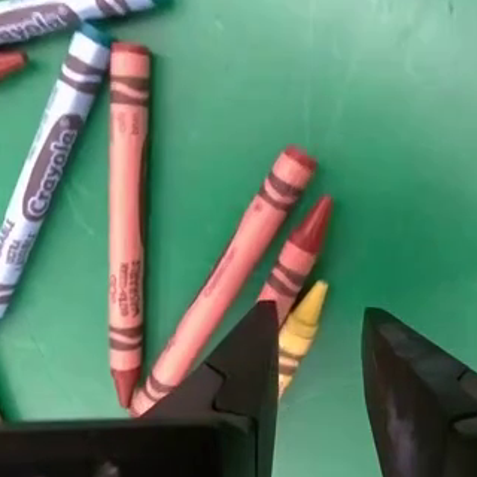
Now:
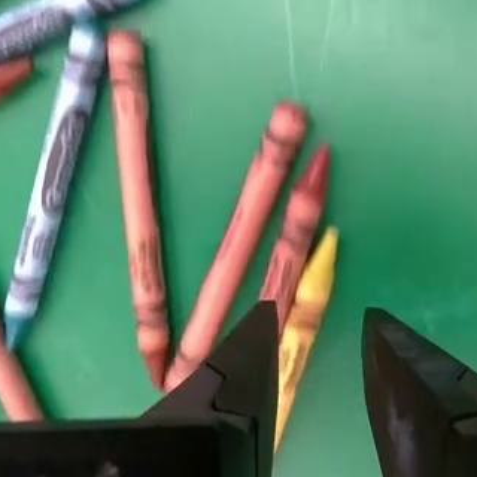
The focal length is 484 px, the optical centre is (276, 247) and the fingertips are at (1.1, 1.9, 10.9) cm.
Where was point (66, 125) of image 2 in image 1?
[57, 133]
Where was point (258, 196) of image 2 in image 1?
[253, 237]
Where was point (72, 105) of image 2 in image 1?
[66, 113]
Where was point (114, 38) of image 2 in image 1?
[120, 49]
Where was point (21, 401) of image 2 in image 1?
out of view
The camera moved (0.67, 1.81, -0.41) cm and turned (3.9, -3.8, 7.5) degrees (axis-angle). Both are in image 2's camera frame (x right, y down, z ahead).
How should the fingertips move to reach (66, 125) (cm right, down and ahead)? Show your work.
Same point in image 1: (57, 133)
Lens distortion: small
Without the rotation = (57, 133) rotated by (-3.9, 3.8, -7.5) degrees = (87, 196)
Disparity in y = 196 - 125 = 71 px
Pixels from centre = 196 - 247 = -51 px
Depth = (focal length · move down - pixels from centre · move ahead) / disparity = (484 · 1.81 - (-51) · (-0.41)) / 71 = (876.04 - 20.91) / 71 = 855.13 / 71 = 12.0 cm
Right of the camera = (x - centre x) · depth / focal length = (66 - 276) · 12.0 / 484 = -5.2 cm
Down from the camera = (y - centre y) · depth / focal length = (125 - 247) · 12.0 / 484 = -3.0 cm
From the fingertips = (right, down, depth) - fingertips = (-5.2, -3.0, 12.0) - (1.1, 1.9, 10.9) = (-6.3, -4.9, 1.1) cm
Between the fingers? no
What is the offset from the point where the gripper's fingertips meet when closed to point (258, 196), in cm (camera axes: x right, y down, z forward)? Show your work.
Same point in image 1: (253, 237)
Lens distortion: small
Without the rotation = (253, 237) rotated by (-3.9, 3.8, -7.5) degrees = (286, 271)
Disparity in y = 271 - 196 = 75 px
Pixels from centre = 271 - 247 = 24 px
Depth = (focal length · move down - pixels from centre · move ahead) / disparity = (484 · 1.81 - 24 · (-0.41)) / 75 = (876.04 - (-9.84)) / 75 = 885.88 / 75 = 11.8 cm
Right of the camera = (x - centre x) · depth / focal length = (258 - 276) · 11.8 / 484 = -0.4 cm
Down from the camera = (y - centre y) · depth / focal length = (196 - 247) · 11.8 / 484 = -1.2 cm
From the fingertips = (right, down, depth) - fingertips = (-0.4, -1.2, 11.8) - (1.1, 1.9, 10.9) = (-1.5, -3.1, 0.9) cm
Between the fingers? no
